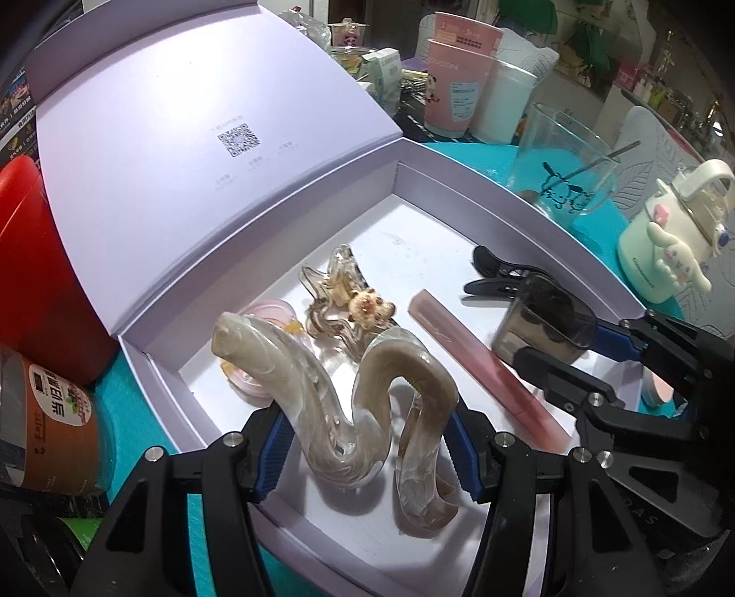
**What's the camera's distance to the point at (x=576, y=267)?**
about 6.0 in

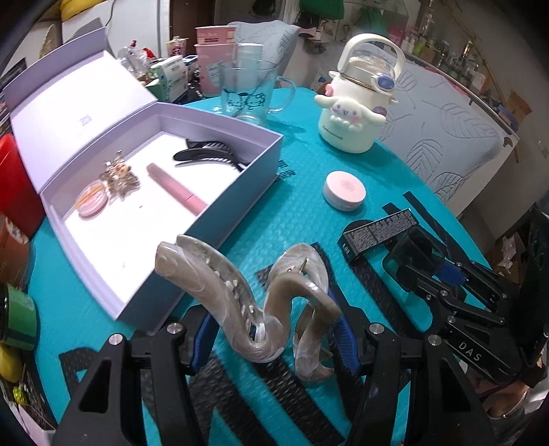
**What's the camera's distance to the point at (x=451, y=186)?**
about 12.7 in

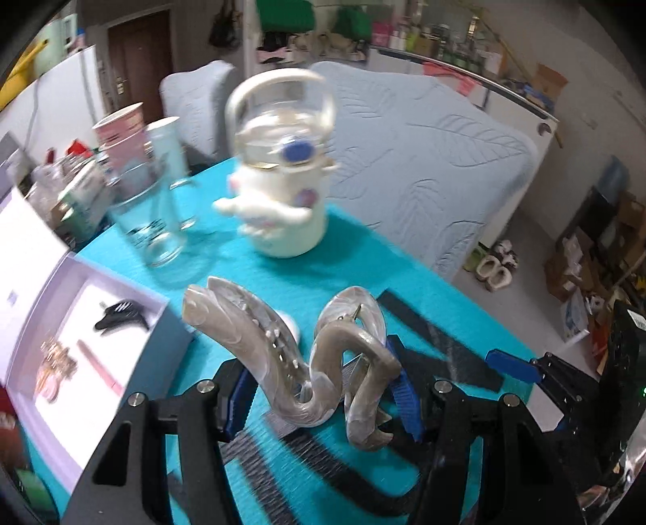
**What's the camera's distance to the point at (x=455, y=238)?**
about 13.4 in

